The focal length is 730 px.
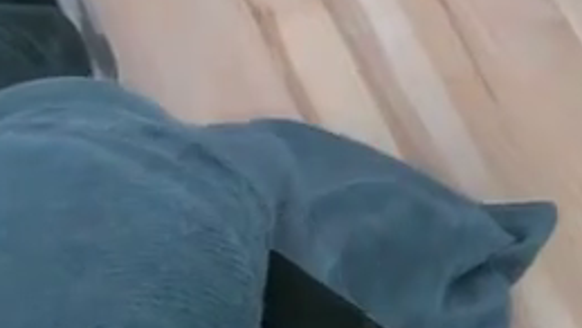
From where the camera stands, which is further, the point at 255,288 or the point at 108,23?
the point at 108,23

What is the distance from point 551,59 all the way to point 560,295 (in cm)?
15.3

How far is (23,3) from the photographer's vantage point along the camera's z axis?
0.35m

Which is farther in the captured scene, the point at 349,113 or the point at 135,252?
the point at 349,113

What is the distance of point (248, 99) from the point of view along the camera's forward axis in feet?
1.62

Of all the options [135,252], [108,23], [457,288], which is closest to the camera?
[135,252]

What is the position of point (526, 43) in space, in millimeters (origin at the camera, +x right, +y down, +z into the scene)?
(152, -82, 526)

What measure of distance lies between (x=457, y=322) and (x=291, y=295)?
0.32m

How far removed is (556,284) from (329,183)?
0.16 metres

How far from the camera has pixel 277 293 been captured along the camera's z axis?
84mm

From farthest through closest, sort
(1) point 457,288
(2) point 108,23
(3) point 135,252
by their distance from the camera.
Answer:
(2) point 108,23, (1) point 457,288, (3) point 135,252

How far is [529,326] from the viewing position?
0.49 metres

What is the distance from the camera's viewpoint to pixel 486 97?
51.5cm

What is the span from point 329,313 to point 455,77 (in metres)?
0.45

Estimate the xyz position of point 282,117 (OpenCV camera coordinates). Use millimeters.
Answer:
(-8, -31, 492)

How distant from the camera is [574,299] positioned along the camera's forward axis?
1.633ft

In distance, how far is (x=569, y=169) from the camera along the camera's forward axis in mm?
513

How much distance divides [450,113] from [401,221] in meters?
0.12

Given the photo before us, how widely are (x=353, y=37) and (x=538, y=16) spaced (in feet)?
0.41

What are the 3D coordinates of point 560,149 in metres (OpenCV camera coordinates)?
(0.168, -0.011, 0.515)

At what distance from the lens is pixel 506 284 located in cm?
40.4

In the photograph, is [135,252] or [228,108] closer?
[135,252]

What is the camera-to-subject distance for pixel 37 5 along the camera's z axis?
0.35 m
